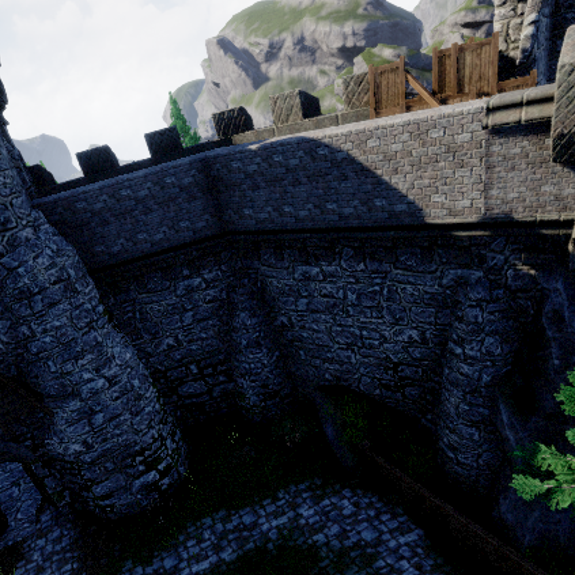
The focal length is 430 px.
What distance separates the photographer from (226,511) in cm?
1391

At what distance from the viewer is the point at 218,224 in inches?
610

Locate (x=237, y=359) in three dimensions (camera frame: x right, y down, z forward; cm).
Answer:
(-208, 296, 1729)

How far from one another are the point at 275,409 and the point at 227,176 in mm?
9249

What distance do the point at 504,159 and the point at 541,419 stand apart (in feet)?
21.8

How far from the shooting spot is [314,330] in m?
16.3

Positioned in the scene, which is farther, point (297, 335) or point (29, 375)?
point (297, 335)

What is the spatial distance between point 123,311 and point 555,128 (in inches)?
551

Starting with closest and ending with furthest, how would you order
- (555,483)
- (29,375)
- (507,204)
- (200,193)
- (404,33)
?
(555,483) < (507,204) < (29,375) < (200,193) < (404,33)

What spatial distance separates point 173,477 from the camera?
15.3 metres

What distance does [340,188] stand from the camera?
12.7m

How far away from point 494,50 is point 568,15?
4.92 meters

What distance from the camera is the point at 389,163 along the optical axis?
1174cm

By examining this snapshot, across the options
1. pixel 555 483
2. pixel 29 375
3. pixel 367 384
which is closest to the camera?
pixel 555 483

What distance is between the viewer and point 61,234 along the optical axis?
47.1 ft

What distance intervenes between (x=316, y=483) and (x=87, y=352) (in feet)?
28.8

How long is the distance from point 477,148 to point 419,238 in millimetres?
2578

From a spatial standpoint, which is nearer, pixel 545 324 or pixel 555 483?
pixel 555 483

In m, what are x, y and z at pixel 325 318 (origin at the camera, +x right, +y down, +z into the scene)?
(1.32, 1.18, 15.73)

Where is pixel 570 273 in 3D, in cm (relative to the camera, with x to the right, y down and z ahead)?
(661, -24, 1091)

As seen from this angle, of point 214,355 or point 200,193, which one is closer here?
point 200,193

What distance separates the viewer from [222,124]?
1861 centimetres

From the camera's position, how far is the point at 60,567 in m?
12.9
